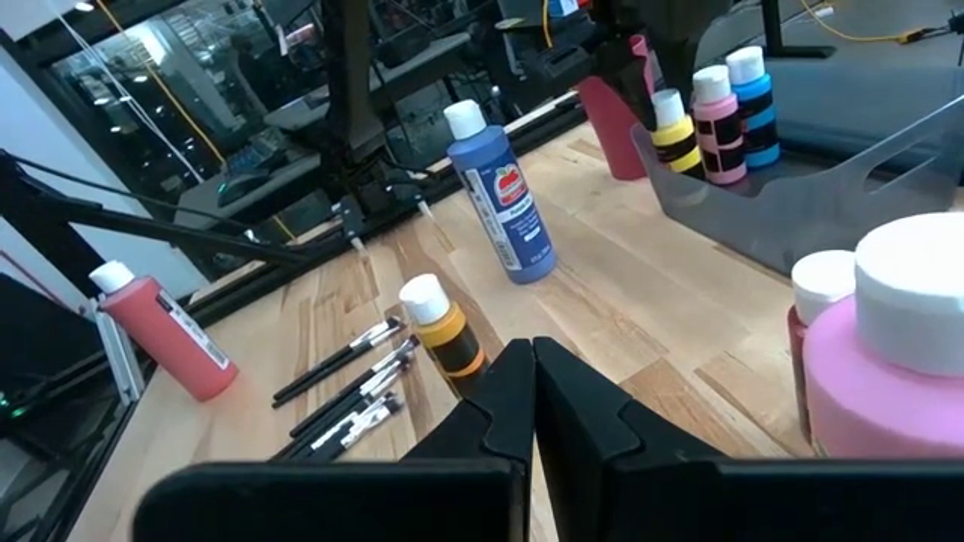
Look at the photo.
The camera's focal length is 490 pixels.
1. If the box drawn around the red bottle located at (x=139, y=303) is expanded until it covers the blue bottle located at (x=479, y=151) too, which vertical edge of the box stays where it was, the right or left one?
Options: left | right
left
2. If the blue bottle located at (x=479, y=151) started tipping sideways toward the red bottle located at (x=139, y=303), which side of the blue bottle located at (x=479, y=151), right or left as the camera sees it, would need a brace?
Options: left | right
left
